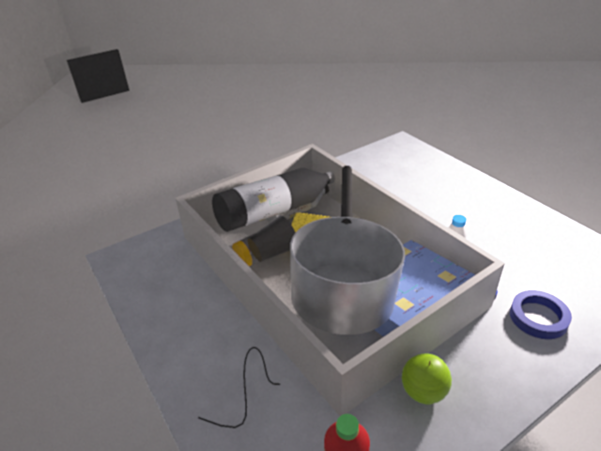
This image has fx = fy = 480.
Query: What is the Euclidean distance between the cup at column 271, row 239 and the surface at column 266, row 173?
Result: 27.4 centimetres
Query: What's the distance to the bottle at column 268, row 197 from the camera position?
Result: 106.5 centimetres
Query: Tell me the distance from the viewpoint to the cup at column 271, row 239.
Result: 101.2 centimetres
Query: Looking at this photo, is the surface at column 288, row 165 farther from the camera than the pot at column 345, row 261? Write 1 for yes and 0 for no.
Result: 1
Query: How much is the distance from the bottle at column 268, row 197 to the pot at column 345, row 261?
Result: 22.7 centimetres
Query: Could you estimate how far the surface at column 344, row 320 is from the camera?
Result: 80.9 centimetres
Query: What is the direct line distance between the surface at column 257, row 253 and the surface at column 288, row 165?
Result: 33.1 centimetres
